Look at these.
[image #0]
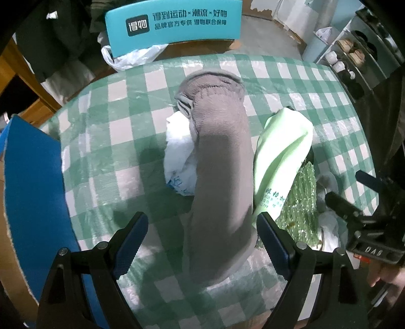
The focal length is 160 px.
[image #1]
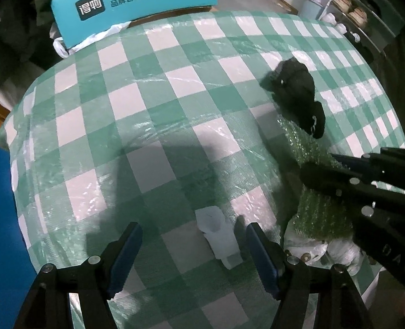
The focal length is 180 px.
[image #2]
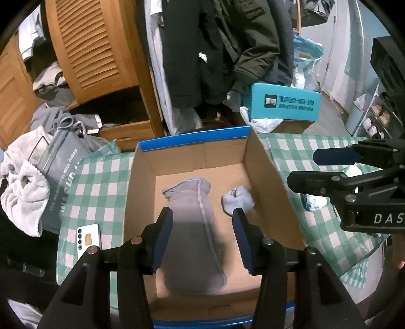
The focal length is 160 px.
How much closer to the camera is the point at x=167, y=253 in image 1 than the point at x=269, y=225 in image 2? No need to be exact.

13 centimetres

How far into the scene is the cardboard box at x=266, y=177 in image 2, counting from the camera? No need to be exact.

25 centimetres

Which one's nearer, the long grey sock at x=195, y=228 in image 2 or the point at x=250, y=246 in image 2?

the point at x=250, y=246 in image 2

